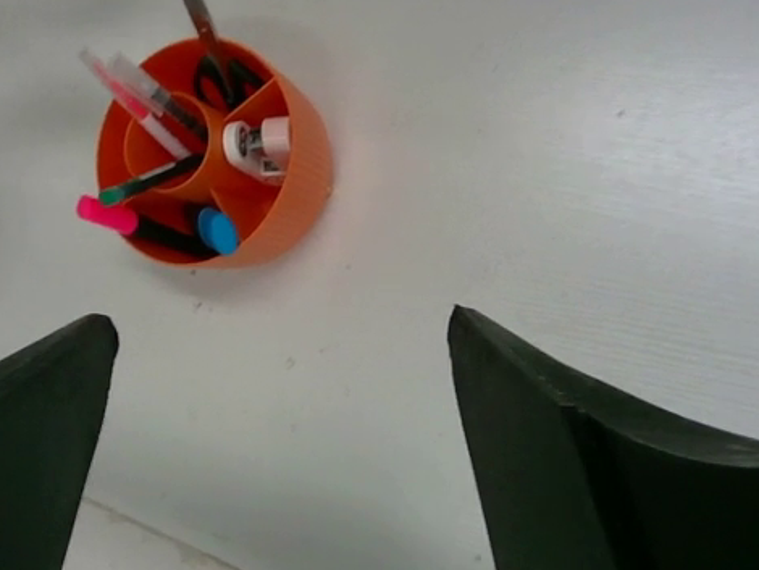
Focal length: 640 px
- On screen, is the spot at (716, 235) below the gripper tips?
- No.
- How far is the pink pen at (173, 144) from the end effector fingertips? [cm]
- About 26.7 cm straight-line.
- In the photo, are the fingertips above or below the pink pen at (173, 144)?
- In the photo, the fingertips are below the pink pen at (173, 144).
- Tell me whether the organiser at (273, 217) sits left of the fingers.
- yes
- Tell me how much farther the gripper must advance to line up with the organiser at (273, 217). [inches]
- The organiser at (273, 217): 7.1 in.
